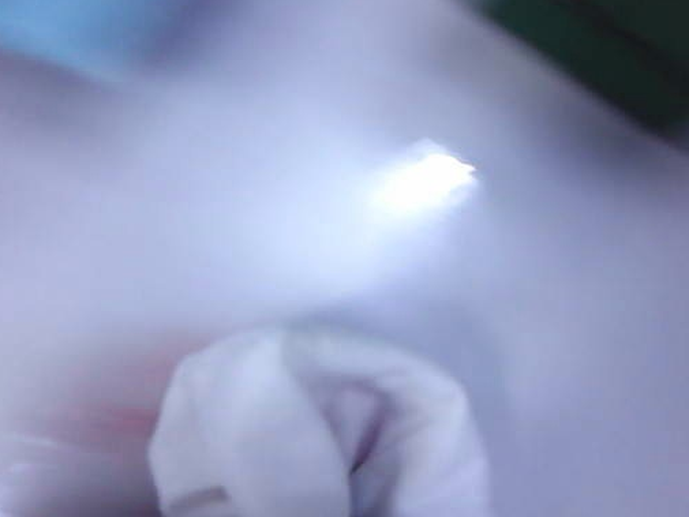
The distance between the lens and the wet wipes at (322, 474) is 4 inches.
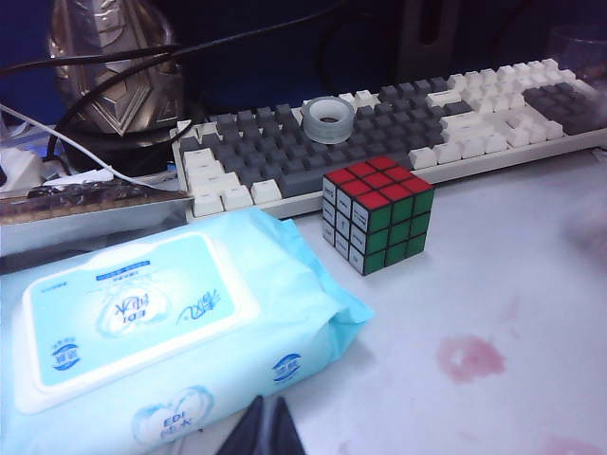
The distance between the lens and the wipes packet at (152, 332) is 8 inches.
